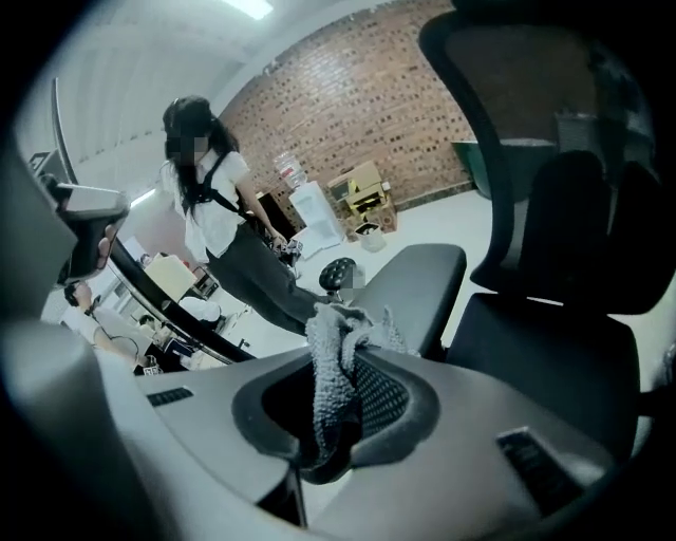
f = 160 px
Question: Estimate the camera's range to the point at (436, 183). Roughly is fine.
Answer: It's 1.7 m away.

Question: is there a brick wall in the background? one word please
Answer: yes

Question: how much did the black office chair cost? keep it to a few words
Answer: can't tell from the photo

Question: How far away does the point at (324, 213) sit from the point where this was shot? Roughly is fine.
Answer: Approximately 2.0 m.

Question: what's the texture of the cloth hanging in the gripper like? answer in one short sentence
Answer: it looks bumpy and nubby.

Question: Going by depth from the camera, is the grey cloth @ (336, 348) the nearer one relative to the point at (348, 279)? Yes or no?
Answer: Yes.

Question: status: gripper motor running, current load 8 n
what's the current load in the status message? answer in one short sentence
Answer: the current load is 8 n.

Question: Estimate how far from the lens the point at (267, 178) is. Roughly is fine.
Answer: 2.1 m from the camera.

